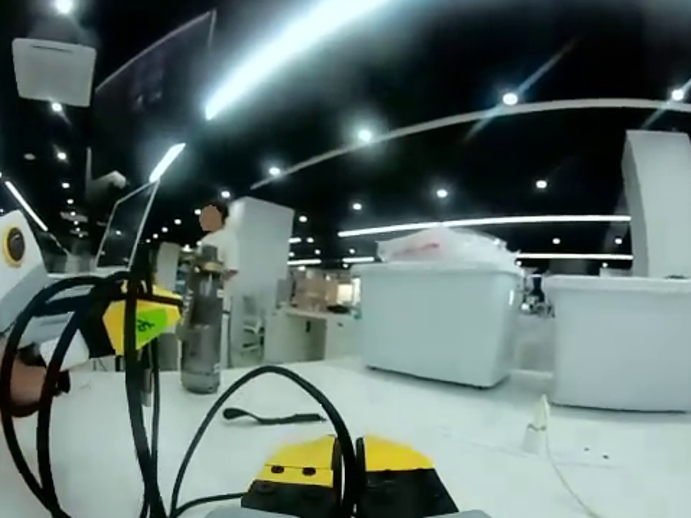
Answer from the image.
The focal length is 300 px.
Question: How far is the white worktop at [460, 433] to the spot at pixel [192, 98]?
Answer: Approx. 86.0 cm

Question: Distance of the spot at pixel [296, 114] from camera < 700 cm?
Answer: Yes

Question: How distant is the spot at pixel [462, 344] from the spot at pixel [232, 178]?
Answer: Approx. 492.8 cm

